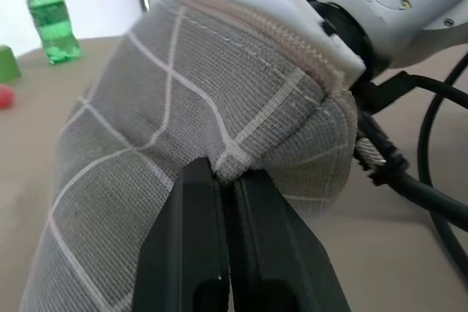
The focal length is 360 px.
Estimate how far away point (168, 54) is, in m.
0.114
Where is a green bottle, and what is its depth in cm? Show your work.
Position in the image: (46, 2)
Endpoints: (32, 17), (66, 6)
Size in pixels = √((66 - 32)² + (17 - 6)²) = 36 px
Actual size ≈ 6.2 cm
Depth = focal length × actual size / size in pixels = 360 × 6.2 / 36 = 62.0 cm
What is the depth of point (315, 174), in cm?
9.8
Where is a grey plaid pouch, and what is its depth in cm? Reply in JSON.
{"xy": [210, 80], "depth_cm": 9.7}
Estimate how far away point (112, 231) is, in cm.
9.3
